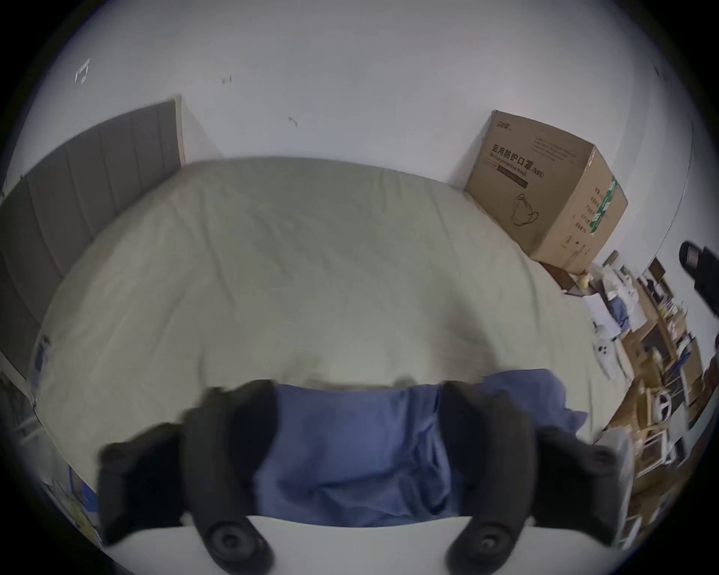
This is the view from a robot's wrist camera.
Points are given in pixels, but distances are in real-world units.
How far do you reckon the point at (340, 350) is from the point at (399, 140)?
Answer: 98.2 cm
The point at (467, 169) or the point at (275, 198): which one is nearer the camera?
Answer: the point at (275, 198)
Is the point at (421, 301) in front of the point at (399, 140), as seen from the camera? Reply YES or NO.
Answer: YES
is the point at (380, 241) further away than 30 cm from cam
Reply YES or NO.
Answer: YES
which of the point at (468, 225) and the point at (340, 350) does the camera see from farther away
Answer: the point at (468, 225)
Find the real distance, not the image one, between the point at (275, 198) and the point at (380, 241).
Answer: 30.4 cm
